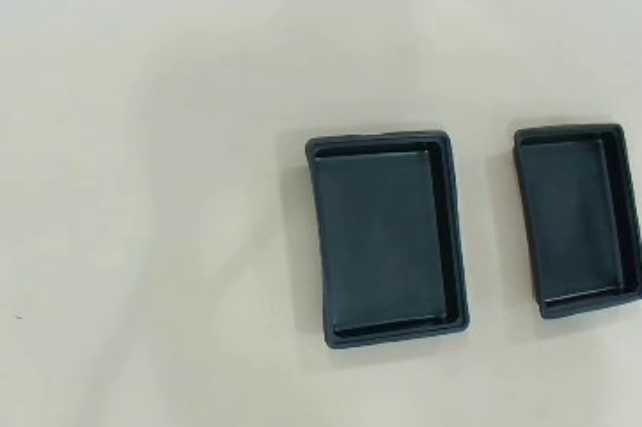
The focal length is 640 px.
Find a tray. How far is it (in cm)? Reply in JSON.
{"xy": [383, 186], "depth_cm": 59.9}
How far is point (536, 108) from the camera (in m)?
0.62
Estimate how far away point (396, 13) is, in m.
0.59
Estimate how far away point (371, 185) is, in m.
0.60
